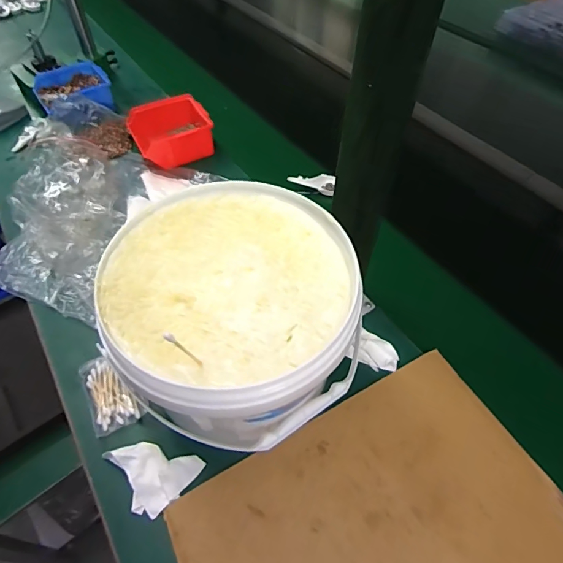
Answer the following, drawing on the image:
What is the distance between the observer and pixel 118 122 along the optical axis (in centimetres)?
78.9

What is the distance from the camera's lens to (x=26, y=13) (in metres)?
1.23

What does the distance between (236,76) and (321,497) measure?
183.6 centimetres

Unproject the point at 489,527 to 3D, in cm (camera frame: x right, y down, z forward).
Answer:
(19.9, 23.5, 40.1)

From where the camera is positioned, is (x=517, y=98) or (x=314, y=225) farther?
(x=517, y=98)

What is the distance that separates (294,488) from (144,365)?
8.37 inches

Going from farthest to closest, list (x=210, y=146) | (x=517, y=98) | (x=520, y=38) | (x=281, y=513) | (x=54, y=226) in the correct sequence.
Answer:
(x=517, y=98) > (x=520, y=38) > (x=210, y=146) > (x=54, y=226) > (x=281, y=513)

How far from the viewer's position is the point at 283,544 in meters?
0.39

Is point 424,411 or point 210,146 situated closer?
point 424,411

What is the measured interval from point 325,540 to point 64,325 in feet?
1.34

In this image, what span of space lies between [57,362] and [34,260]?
0.19 meters

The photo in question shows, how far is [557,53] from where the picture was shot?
3.282 ft

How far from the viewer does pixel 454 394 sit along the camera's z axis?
481mm

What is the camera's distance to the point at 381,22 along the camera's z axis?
28.8 centimetres

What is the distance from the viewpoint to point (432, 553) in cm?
38.7

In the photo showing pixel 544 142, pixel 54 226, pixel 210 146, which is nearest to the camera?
pixel 54 226

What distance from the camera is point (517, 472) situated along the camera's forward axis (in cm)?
42.8

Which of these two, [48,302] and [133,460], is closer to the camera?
[133,460]

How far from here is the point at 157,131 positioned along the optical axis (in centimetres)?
76.9

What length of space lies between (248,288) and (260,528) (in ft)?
0.76

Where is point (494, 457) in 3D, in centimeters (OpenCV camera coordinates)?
(22.4, 18.5, 43.8)

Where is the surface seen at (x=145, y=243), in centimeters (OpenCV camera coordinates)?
(-13.1, -3.7, 38.8)

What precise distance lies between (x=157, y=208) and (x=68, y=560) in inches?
40.99
